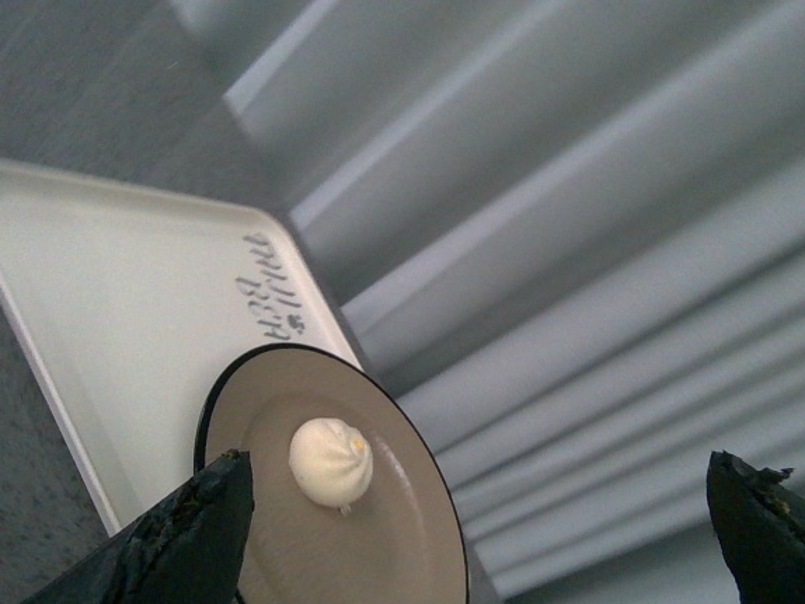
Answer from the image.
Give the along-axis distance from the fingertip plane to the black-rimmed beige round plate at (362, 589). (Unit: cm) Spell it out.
fourteen centimetres
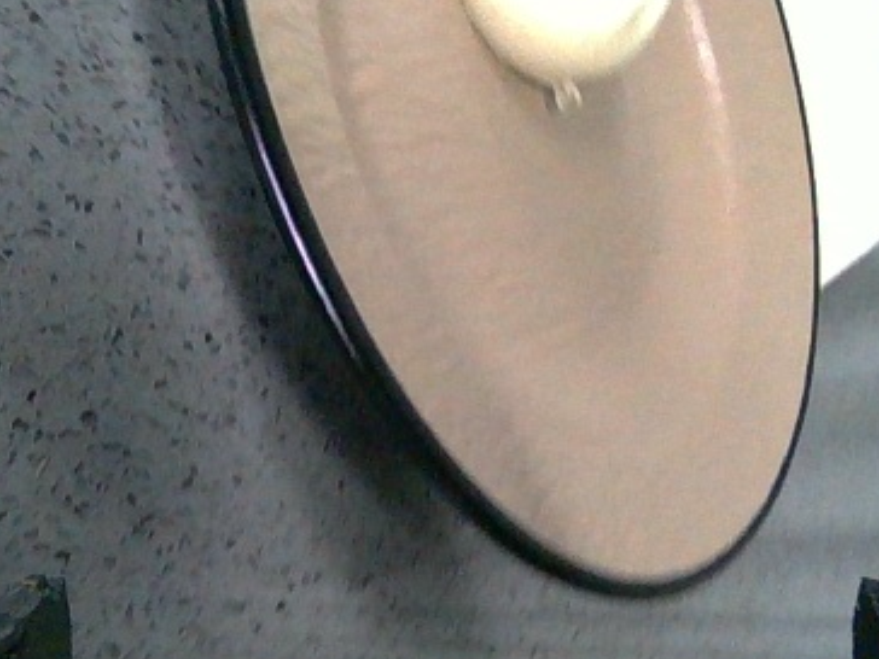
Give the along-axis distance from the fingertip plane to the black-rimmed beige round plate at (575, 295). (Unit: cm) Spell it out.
fourteen centimetres
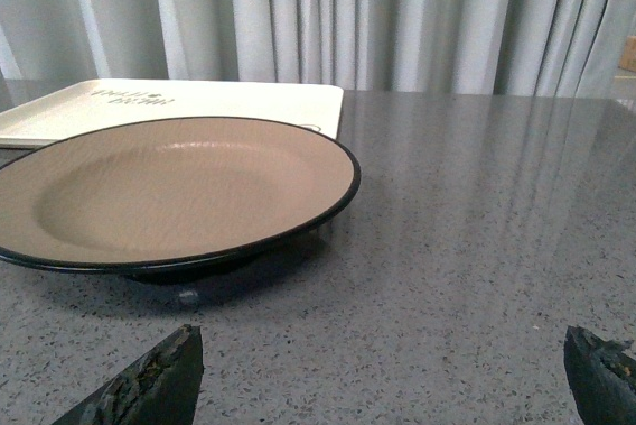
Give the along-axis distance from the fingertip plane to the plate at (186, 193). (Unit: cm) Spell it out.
twenty-one centimetres
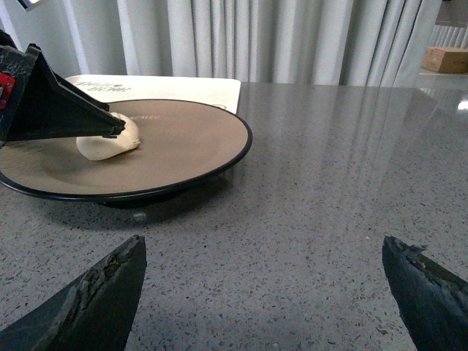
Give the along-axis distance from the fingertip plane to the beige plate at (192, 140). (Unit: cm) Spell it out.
twenty-three centimetres
